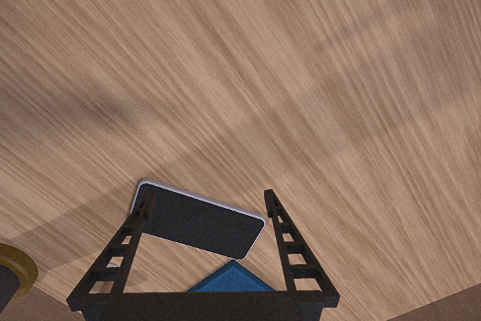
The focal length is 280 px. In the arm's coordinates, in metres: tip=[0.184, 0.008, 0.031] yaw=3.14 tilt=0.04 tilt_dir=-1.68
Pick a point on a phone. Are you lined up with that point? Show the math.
Phone: pixel (200, 221)
Spot straight below the gripper: (214, 122)
Error right in the picture ≈ -0.022 m
Error up in the picture ≈ -0.122 m
Picture right, in the arm's axes = (cos(yaw), sin(yaw)) = (cos(3.14), sin(3.14)) = (-1.000, 0.002)
Picture up, in the arm's axes = (-sin(yaw), cos(yaw)) = (-0.002, -1.000)
Move = error right * picture right + error up * picture up = -0.022 * (-1.000, 0.002) + (-0.122) * (-0.002, -1.000) = (0.022, 0.122) m
New position = tip + move = (0.184, 0.008) + (0.022, 0.122) = (0.206, 0.130) m
Length of the move = sqrt(0.022^2 + 0.122^2) = 0.124 m
Lined up (within 0.02 m)? 0.124 >= 0.02, so no
